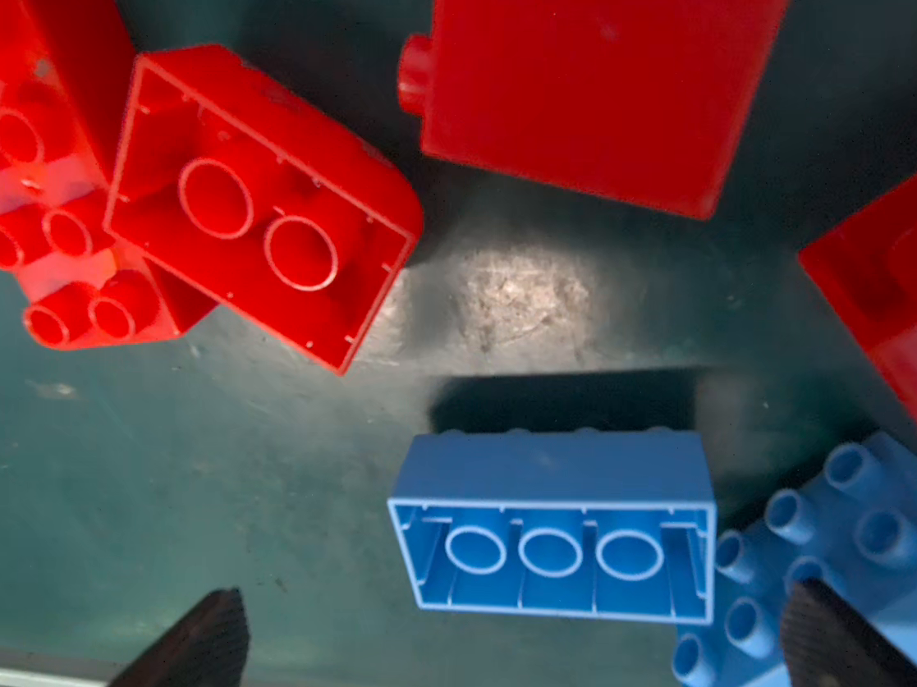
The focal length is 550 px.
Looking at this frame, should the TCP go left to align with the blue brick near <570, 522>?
no

